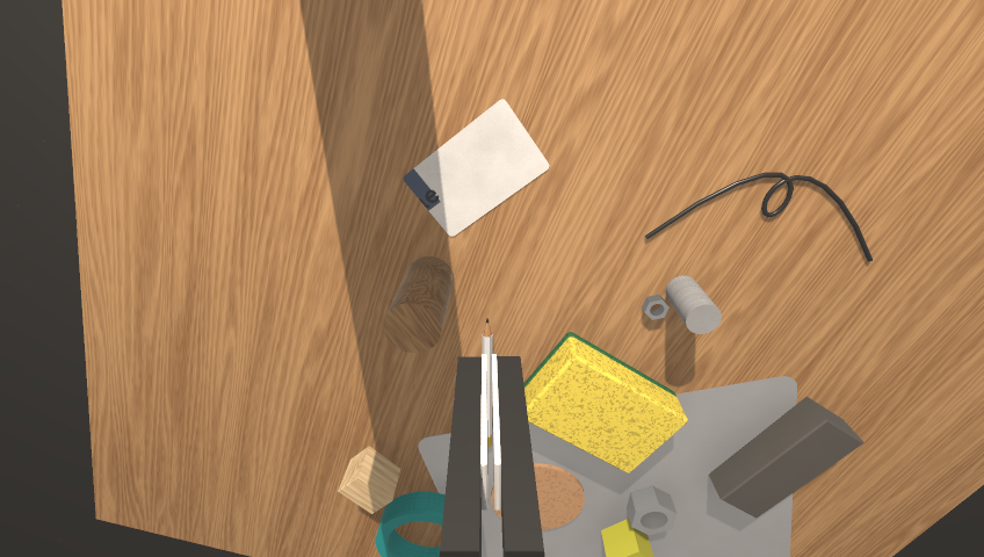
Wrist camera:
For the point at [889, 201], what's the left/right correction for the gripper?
Right: 0.271 m

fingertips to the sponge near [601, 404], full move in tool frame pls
Right: 0.087 m, down: 0.175 m, forward: 0.190 m

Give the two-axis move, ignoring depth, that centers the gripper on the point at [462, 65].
Left: 0.014 m, up: 0.059 m

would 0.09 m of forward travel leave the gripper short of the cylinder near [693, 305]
Yes

